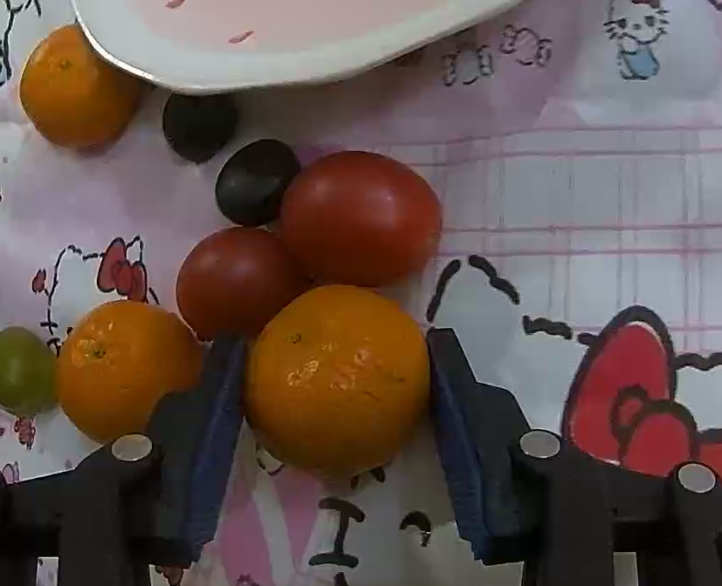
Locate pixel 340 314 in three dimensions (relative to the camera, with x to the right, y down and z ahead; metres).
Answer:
(-0.004, 0.004, 0.109)

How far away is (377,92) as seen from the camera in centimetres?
13.4

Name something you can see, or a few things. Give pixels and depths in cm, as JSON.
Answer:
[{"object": "green grape", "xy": [15, 367], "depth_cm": 15.0}, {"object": "pink plate", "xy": [357, 56], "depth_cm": 10.6}]

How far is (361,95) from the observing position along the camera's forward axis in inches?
5.35

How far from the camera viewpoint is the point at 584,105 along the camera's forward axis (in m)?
0.111

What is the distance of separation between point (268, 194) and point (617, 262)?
0.087m

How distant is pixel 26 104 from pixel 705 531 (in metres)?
0.211

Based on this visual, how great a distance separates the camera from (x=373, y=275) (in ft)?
0.401

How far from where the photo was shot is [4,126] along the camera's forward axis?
0.578 feet

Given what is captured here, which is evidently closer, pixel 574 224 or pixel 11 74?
pixel 574 224

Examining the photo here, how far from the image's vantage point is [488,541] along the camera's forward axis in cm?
6.9

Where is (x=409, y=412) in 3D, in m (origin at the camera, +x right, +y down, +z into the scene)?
(0.009, 0.023, 0.104)

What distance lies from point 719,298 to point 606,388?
0.033 metres

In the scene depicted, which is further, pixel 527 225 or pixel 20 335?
pixel 20 335

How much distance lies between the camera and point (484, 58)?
0.403 feet

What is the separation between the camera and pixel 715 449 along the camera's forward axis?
9.0 centimetres

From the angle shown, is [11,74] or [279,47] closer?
[279,47]

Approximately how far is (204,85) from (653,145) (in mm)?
106
